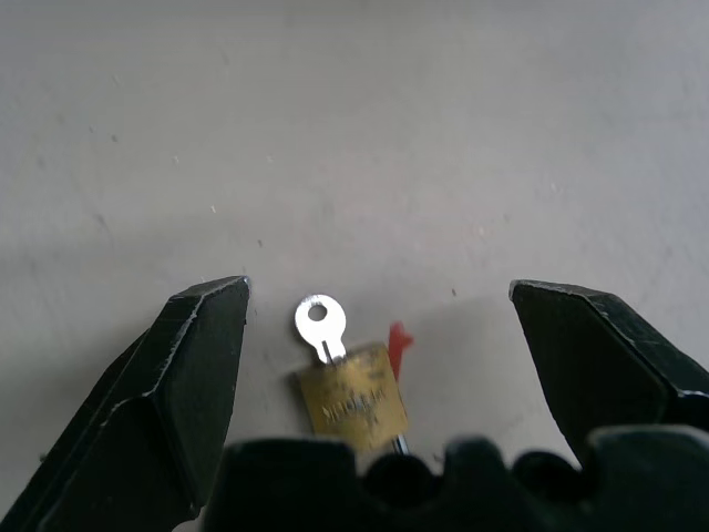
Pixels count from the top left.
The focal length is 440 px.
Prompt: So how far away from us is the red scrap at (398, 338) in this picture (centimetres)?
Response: 12 cm.

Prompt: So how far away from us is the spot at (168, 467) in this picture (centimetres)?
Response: 6 cm.

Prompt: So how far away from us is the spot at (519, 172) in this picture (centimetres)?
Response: 14 cm.

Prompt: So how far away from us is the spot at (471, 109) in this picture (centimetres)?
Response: 14 cm.

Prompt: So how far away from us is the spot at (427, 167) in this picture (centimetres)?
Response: 13 cm.

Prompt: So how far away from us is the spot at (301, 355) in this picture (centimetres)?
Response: 11 cm.

